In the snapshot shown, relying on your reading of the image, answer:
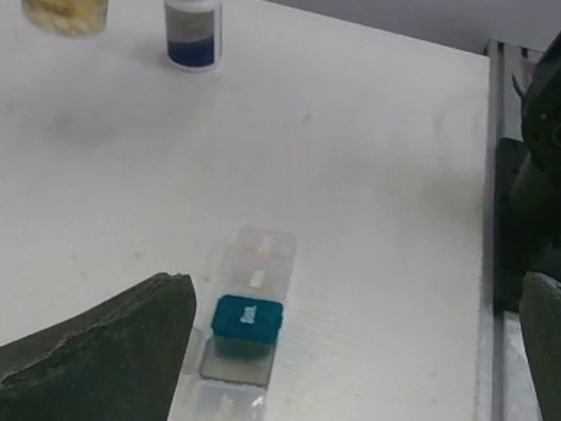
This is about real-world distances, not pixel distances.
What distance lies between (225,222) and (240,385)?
141 mm

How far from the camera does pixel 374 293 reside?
0.383 metres

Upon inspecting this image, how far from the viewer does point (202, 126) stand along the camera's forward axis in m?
0.495

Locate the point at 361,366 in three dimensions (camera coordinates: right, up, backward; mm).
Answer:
(50, -96, -343)

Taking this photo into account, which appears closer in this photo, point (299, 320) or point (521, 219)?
point (299, 320)

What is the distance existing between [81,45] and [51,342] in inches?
20.45

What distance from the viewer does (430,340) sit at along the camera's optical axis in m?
0.359

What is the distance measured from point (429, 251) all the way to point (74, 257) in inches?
9.69

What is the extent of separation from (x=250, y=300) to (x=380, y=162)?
197 millimetres

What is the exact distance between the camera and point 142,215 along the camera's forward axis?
419 mm

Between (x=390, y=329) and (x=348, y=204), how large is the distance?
116 millimetres

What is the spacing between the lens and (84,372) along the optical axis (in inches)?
3.86

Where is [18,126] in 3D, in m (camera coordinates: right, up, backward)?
(-0.206, 0.067, -0.476)

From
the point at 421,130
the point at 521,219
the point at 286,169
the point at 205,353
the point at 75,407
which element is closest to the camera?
the point at 75,407

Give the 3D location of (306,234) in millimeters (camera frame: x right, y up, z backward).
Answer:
(20, -17, -417)

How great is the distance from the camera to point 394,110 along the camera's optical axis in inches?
21.17

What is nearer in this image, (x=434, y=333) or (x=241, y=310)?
(x=241, y=310)

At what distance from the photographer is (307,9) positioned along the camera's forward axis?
0.705 m

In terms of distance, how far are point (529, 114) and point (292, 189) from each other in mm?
185

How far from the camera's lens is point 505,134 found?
0.527 metres

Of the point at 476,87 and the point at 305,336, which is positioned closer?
the point at 305,336

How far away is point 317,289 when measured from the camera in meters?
0.383

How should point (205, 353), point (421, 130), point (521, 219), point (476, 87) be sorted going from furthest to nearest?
point (476, 87) → point (421, 130) → point (521, 219) → point (205, 353)
